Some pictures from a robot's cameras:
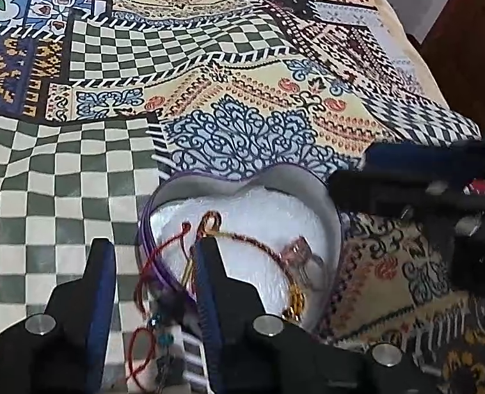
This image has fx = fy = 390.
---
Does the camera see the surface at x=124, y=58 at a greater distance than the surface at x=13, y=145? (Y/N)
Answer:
Y
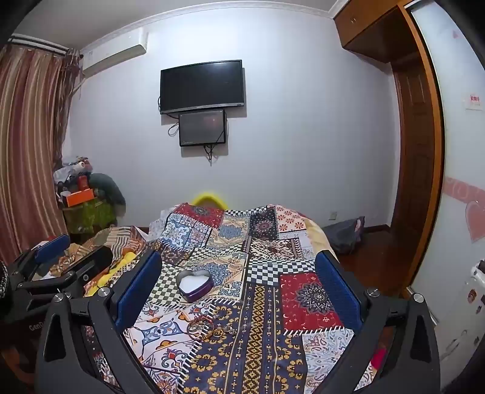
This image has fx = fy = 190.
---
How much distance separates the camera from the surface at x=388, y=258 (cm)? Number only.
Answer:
126.4
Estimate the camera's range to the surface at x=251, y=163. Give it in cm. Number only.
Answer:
157.6
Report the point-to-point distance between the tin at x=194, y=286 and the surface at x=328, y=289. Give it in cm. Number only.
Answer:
42.1
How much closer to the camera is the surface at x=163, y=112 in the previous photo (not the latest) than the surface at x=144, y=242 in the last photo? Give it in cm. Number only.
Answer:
82.5
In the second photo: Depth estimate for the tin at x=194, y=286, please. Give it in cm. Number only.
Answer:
44.2
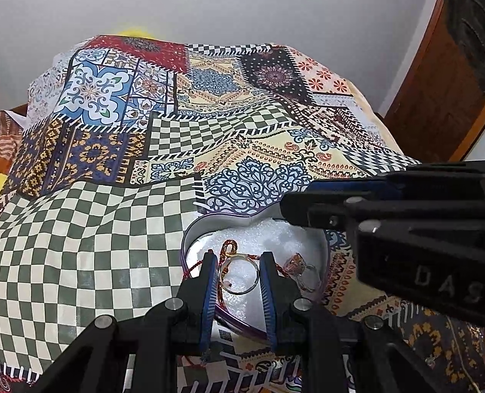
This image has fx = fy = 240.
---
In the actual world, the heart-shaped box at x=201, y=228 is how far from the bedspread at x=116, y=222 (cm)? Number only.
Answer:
7.7
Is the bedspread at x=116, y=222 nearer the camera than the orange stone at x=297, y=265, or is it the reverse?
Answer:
orange stone
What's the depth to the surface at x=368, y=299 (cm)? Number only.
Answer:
13.4
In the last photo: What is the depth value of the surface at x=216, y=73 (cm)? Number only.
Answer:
49.8
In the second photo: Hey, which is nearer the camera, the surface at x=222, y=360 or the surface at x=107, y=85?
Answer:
surface at x=222, y=360
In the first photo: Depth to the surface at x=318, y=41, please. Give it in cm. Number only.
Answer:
38.6
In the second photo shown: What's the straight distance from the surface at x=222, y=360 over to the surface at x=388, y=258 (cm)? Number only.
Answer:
182.2
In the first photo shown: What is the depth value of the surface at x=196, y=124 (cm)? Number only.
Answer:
24.1
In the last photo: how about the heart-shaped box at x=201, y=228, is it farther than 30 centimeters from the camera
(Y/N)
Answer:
N
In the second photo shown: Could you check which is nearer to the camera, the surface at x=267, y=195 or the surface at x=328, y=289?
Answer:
surface at x=328, y=289
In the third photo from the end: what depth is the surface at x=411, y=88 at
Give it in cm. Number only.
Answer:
50.6
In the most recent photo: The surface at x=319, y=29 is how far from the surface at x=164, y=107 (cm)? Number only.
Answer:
132.8
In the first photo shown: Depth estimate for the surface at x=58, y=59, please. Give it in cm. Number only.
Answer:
29.0
